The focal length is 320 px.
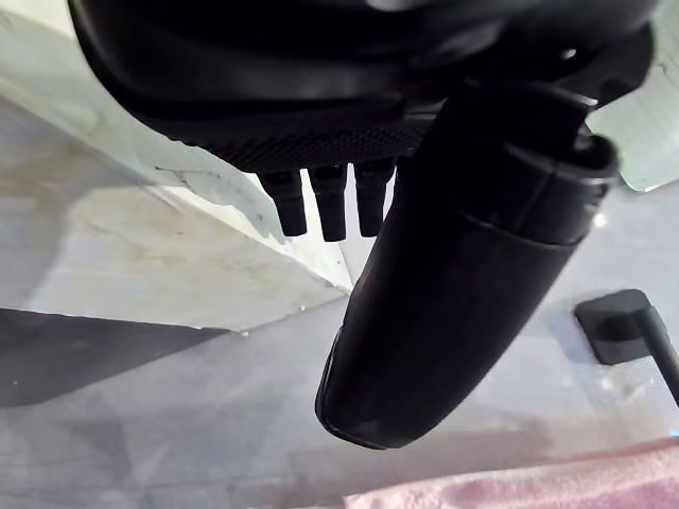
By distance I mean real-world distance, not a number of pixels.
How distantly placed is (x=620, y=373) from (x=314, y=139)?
1.139 ft

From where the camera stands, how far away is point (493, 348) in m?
0.062

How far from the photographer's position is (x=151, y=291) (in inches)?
8.98

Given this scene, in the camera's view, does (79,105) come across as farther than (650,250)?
No

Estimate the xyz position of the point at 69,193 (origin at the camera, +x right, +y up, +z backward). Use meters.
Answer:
(-0.113, 0.029, -0.125)

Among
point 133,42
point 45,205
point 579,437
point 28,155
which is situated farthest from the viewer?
point 579,437

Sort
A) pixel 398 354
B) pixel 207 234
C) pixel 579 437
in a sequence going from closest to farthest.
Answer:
pixel 398 354
pixel 207 234
pixel 579 437

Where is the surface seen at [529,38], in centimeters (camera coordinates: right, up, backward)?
(2.2, 3.0, -4.1)

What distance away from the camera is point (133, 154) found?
0.126 meters

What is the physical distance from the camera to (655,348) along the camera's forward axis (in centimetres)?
27.4

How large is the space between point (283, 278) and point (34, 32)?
200 millimetres

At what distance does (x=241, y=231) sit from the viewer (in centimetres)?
18.6

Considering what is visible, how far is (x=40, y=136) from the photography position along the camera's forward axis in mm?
101

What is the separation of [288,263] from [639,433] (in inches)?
12.79

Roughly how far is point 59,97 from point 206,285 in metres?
0.154

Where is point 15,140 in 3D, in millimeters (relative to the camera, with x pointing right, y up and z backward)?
(-108, 40, -99)

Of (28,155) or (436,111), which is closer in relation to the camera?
(436,111)

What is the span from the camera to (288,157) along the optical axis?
7.5cm

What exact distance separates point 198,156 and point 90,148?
0.179 ft

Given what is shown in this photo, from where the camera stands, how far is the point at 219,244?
189 mm

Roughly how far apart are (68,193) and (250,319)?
25.9 centimetres

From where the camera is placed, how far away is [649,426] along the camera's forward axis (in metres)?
0.267

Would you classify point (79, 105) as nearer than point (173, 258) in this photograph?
Yes
